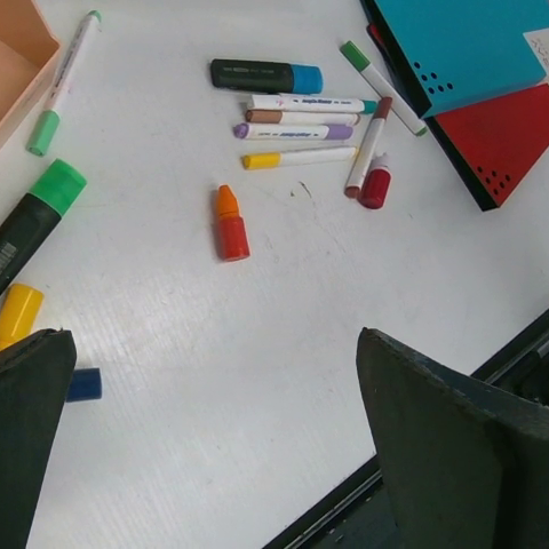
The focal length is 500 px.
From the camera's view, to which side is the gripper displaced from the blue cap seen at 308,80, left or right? left
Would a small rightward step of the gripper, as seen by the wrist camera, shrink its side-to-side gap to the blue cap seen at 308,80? yes
